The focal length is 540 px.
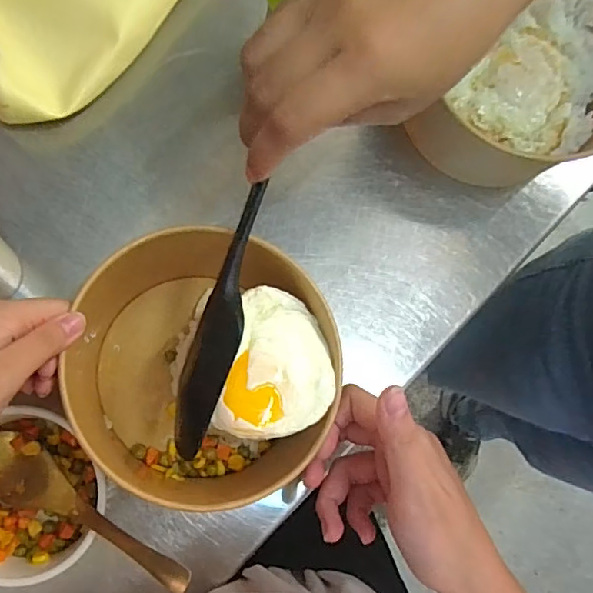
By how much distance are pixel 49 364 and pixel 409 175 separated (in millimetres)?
277

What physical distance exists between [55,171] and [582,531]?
1.429 m

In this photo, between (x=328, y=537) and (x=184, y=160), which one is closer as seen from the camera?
(x=328, y=537)

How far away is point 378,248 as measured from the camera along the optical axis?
393 mm

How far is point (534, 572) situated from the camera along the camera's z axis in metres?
1.298

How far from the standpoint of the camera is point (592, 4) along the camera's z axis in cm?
39.8

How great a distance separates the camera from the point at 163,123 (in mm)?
378

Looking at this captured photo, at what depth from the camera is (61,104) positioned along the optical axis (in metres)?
0.347

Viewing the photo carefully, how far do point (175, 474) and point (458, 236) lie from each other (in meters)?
0.253

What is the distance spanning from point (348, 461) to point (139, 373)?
0.141m

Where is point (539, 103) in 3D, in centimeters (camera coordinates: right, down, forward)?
(13.8, -11.0, 36.7)

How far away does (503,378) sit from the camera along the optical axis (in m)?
0.659

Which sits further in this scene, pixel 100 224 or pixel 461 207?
pixel 461 207

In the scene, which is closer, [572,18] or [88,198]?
[88,198]

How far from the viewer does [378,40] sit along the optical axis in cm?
23.3

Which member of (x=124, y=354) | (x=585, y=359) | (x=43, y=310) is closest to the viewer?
(x=43, y=310)

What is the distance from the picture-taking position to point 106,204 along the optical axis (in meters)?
0.357

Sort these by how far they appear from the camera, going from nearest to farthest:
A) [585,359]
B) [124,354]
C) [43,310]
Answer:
[43,310] < [124,354] < [585,359]

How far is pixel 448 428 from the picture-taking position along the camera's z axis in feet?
4.173

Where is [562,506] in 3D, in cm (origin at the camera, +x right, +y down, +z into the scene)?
(61.1, 50.8, 133.9)

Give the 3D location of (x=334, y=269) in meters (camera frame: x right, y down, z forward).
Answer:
(0.021, -0.015, 0.382)

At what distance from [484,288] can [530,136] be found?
0.097 meters

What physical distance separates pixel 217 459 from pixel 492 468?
1158mm
